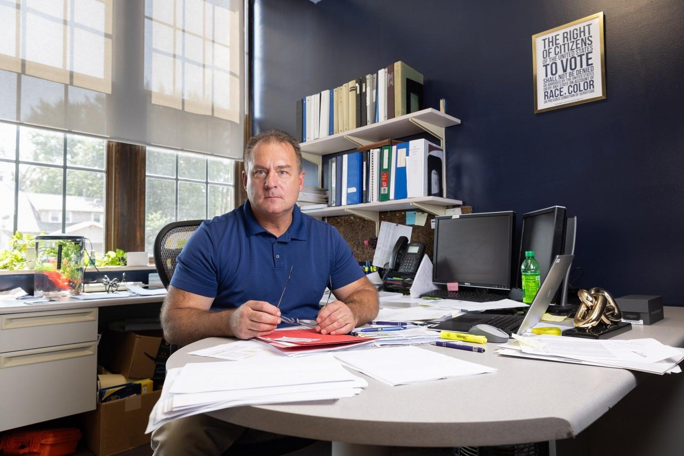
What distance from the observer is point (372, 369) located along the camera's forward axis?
2.43ft

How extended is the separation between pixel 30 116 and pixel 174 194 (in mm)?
975

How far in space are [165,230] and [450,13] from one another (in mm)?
1846

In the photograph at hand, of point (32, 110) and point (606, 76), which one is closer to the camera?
point (606, 76)

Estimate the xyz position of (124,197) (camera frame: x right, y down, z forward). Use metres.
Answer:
(-1.47, -0.21, 2.92)

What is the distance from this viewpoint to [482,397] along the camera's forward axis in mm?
613

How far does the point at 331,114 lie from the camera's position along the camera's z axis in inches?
105

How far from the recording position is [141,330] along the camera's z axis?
2533 millimetres

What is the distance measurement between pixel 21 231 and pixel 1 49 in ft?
3.45

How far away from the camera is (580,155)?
1.81m

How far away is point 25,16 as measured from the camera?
2584 mm

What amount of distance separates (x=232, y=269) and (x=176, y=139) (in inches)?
85.0

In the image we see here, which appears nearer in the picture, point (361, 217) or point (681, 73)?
point (681, 73)

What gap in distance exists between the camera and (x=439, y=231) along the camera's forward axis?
86.8 inches

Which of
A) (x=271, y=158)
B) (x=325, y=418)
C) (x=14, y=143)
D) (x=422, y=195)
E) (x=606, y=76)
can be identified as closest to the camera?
(x=325, y=418)

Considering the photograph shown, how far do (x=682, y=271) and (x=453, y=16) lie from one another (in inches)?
64.2

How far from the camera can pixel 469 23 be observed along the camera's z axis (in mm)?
2246

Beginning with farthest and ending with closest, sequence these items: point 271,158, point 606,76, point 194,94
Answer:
point 194,94 > point 606,76 > point 271,158

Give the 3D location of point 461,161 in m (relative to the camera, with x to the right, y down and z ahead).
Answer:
(0.62, -0.34, 2.23)

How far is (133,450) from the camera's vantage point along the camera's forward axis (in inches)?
83.7

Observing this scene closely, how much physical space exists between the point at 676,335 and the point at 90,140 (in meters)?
3.16

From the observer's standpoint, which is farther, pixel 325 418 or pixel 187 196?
pixel 187 196

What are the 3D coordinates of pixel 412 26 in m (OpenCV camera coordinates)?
(0.41, -1.17, 2.51)
